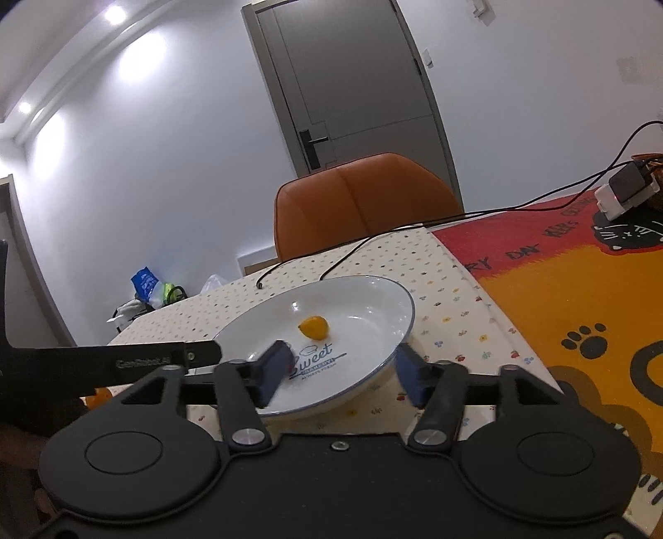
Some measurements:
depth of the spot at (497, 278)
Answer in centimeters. 32.5 centimeters
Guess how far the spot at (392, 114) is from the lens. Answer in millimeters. 1596 millimeters
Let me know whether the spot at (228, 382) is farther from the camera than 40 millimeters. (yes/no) yes
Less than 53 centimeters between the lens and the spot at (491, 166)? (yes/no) no
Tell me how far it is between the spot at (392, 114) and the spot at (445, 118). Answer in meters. 0.306 meters
